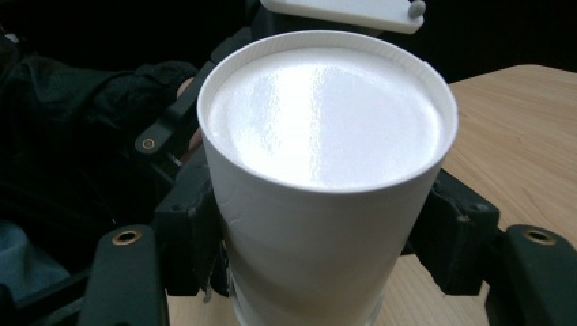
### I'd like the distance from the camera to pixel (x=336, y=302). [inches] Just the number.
3.1

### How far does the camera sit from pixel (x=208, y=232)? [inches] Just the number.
3.0

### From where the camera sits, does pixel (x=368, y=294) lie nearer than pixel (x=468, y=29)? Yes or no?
yes

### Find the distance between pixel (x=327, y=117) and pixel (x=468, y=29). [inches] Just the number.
39.2

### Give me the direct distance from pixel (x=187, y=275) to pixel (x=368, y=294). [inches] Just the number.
2.0

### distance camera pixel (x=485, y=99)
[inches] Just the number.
17.1

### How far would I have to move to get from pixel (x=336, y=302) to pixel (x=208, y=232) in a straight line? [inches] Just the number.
1.5

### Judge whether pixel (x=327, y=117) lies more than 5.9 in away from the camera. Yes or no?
no

